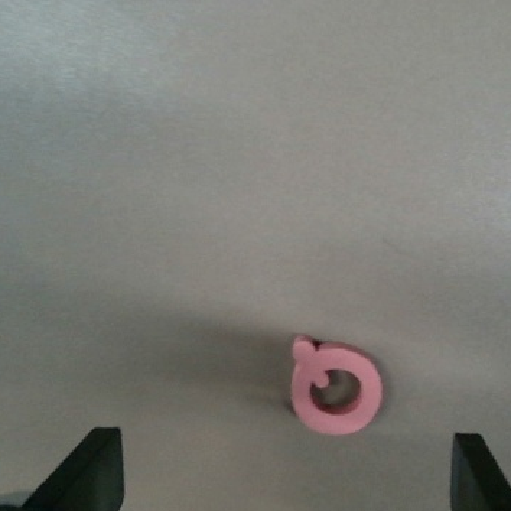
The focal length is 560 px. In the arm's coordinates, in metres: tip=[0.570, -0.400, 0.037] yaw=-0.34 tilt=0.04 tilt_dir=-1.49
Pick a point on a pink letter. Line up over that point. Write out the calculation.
Pink letter: at (334, 387)
Spot straight below the gripper: (293, 411)
Error right in the image ≈ 0.014 m
Error up in the image ≈ 0.007 m
Image right, in the arm's axes = (cos(yaw), sin(yaw)) = (cos(-0.34), sin(-0.34)) = (0.943, -0.333)
Image up, in the arm's axes = (-sin(yaw), cos(yaw)) = (0.333, 0.943)
Move = error right × image right + error up × image up = 0.014 × (0.943, -0.333) + 0.007 × (0.333, 0.943) = (0.016, 0.002) m
New position = tip + move = (0.570, -0.400) + (0.016, 0.002) = (0.586, -0.398) m
Distance to move = √(0.016² + 0.002²) = 0.016 m
Lined up to begin with (within 0.02 m)? 0.016 < 0.02, so yes
